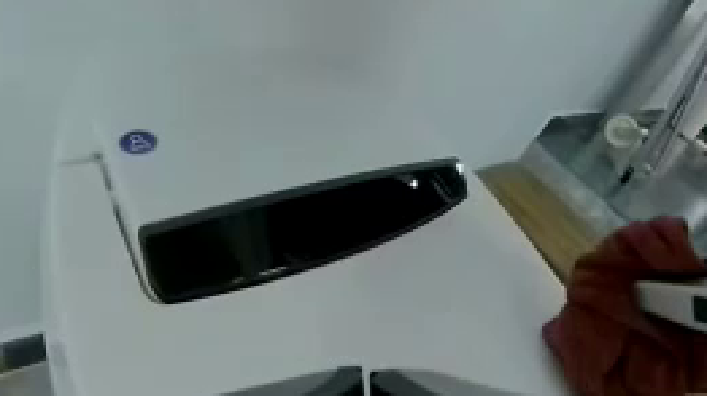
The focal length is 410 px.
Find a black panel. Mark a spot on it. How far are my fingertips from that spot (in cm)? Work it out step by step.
Where the fingertips would meet: pixel (394, 366), depth ≈ 11.0 cm
Black panel: pixel (306, 227), depth ≈ 25.0 cm
Forward = object depth - fingertip depth = 25.0 - 11.0 = 14.0 cm
Right of the fingertips ≈ -4.6 cm
Down from the fingertips ≈ -2.3 cm
Straight-line distance = √(forward² + right² + down²) = √(14.0² + (-4.6)² + (-2.3)²) = 14.9 cm
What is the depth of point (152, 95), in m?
0.262
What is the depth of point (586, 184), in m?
1.232
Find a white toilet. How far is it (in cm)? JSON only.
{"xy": [290, 303], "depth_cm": 22.4}
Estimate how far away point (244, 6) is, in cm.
36.7
